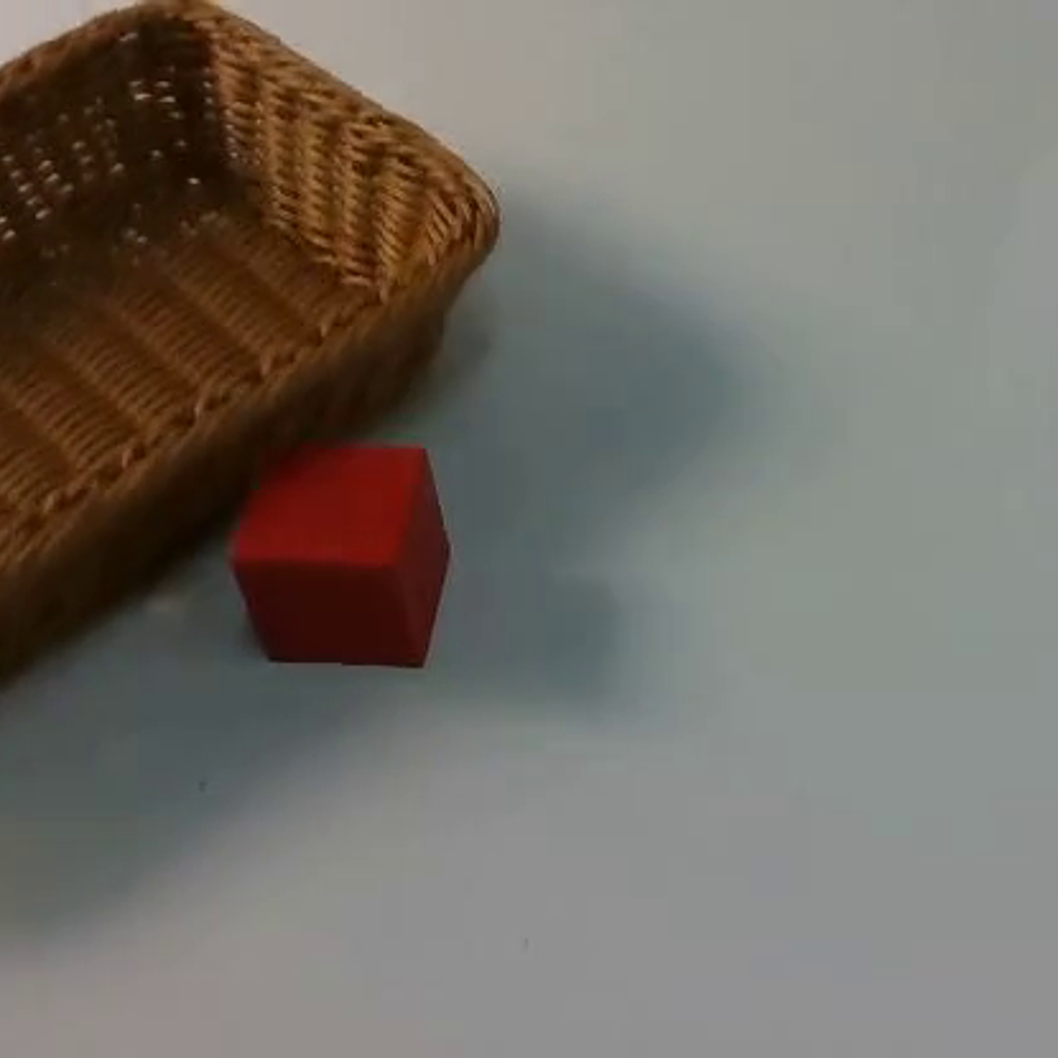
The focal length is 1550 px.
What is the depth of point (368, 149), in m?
0.549
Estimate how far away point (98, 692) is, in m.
0.488
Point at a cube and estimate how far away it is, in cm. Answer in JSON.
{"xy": [345, 551], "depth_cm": 45.2}
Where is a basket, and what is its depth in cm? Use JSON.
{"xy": [126, 230], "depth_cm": 61.0}
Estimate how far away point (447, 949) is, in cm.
42.8
